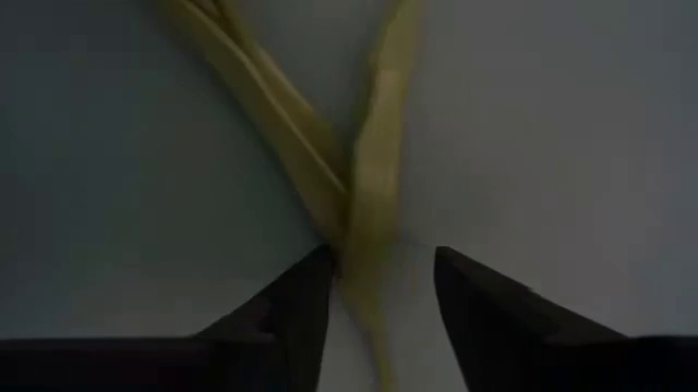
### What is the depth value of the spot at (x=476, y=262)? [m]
Approximately 0.090 m.

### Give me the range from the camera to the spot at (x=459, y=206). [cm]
Approximately 12.4 cm.

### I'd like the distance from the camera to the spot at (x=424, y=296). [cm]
Approximately 13.2 cm.

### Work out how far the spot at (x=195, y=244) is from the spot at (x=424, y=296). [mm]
Approximately 82 mm.

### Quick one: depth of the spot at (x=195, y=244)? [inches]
Approximately 4.3 in.

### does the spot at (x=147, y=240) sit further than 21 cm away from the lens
No.

